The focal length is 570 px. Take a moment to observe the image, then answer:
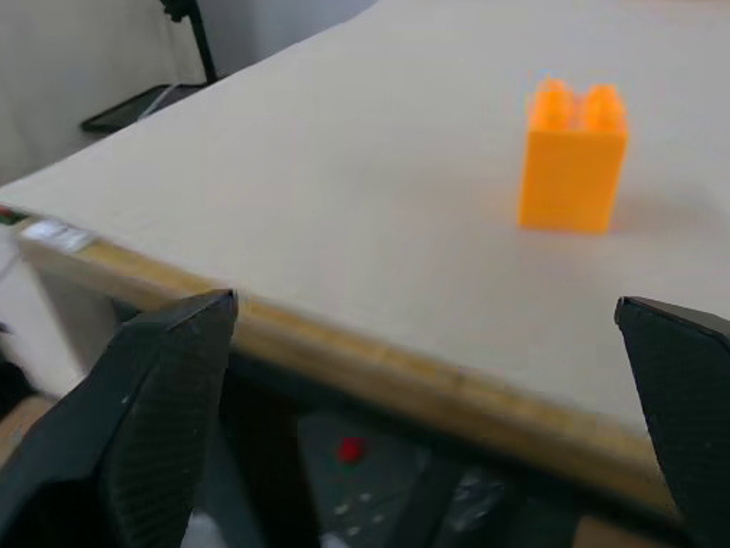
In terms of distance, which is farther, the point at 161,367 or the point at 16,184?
the point at 16,184

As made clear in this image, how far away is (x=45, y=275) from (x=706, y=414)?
0.884ft

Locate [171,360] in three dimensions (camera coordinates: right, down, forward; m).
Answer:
(-0.025, 0.011, 0.074)

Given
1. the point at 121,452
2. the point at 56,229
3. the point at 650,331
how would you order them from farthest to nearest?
1. the point at 56,229
2. the point at 650,331
3. the point at 121,452

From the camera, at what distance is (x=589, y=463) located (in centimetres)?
14.3

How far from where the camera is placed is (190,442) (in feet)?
0.258

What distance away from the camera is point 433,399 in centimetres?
16.7

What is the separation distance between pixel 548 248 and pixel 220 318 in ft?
0.437

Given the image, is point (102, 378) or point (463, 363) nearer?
point (102, 378)

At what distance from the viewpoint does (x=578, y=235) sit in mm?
200

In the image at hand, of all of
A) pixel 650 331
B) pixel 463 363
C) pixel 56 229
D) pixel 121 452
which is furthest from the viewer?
pixel 56 229

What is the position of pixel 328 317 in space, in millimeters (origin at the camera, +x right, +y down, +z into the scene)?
(-11, 14, 181)

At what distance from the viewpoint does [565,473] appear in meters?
0.151

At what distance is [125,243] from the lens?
23.4 cm

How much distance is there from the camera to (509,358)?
15.7cm

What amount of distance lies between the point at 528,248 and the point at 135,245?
153 mm

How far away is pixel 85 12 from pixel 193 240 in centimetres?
83.7

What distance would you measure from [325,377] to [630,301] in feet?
0.386

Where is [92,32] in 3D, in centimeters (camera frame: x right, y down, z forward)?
(-42.2, -37.6, 89.2)

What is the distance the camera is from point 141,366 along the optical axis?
6.9cm

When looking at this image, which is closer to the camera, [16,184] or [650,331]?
[650,331]

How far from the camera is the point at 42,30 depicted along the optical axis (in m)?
0.846

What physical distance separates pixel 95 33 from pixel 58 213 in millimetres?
779
